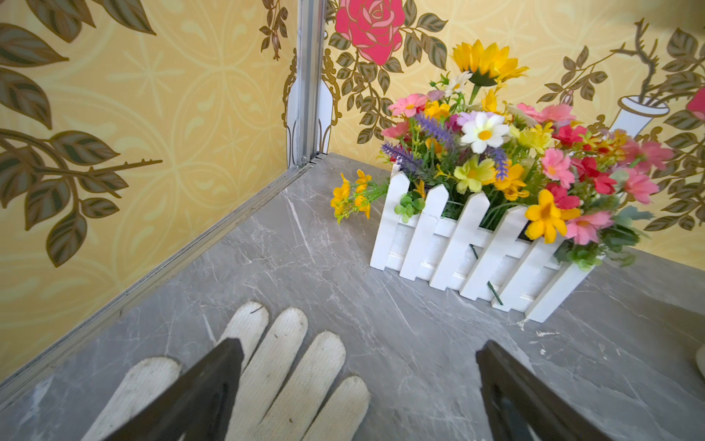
<question>How far off is the white glove at (290, 366) from the hand's fingertips?</question>
<answer>About 0.128m</answer>
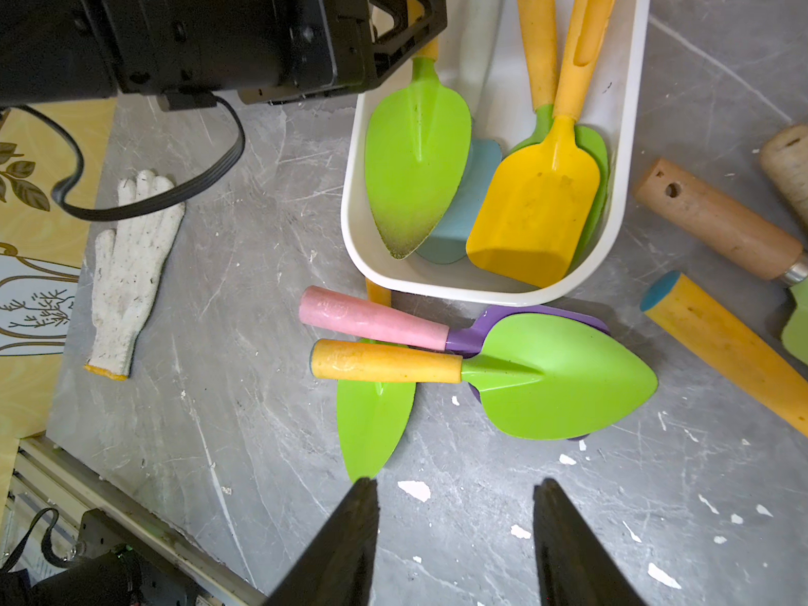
<question>How far off is the pink shovel handle at (373, 319) from the hand's fingertips?</question>
<answer>About 0.151m</answer>
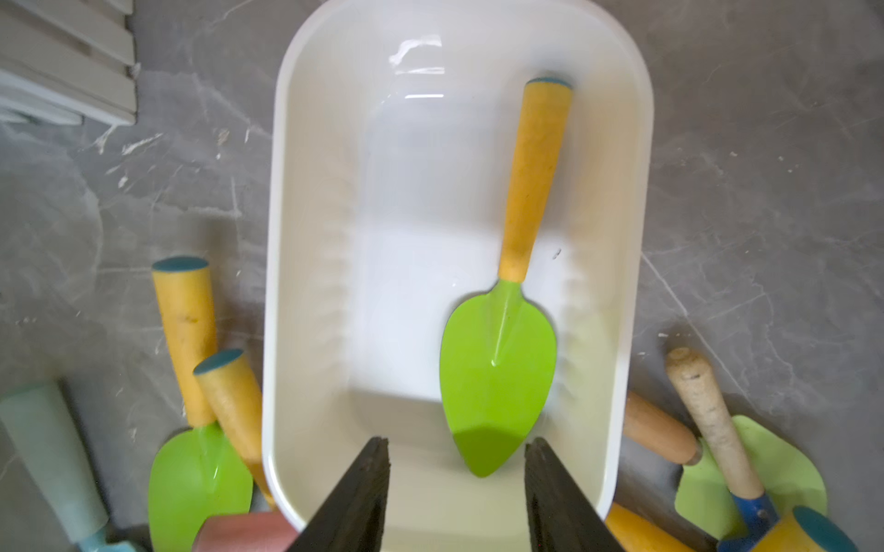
<question>How far off is the yellow handle at (534, 180) from the hand's fingertips?</question>
<answer>About 0.130m</answer>
